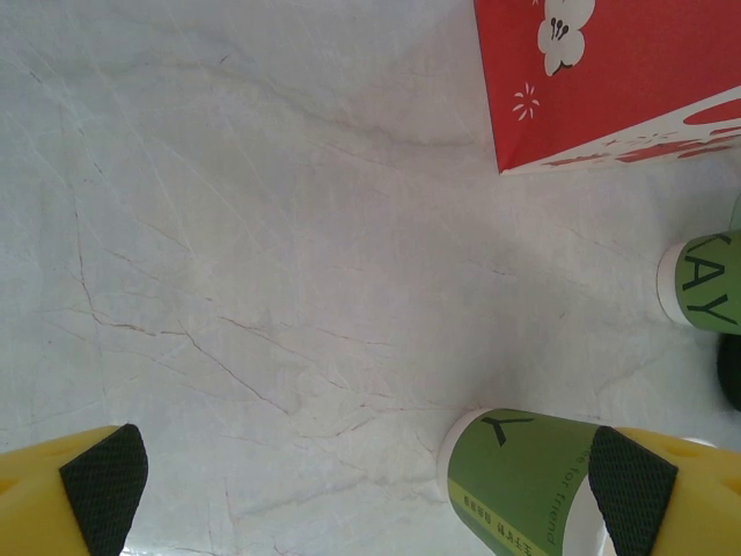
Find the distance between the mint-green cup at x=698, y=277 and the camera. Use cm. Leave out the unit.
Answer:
29.5
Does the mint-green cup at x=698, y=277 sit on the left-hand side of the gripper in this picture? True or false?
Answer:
false
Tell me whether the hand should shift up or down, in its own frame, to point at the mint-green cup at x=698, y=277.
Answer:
down
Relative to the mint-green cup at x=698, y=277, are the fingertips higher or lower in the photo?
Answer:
lower
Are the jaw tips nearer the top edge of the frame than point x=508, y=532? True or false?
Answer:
true
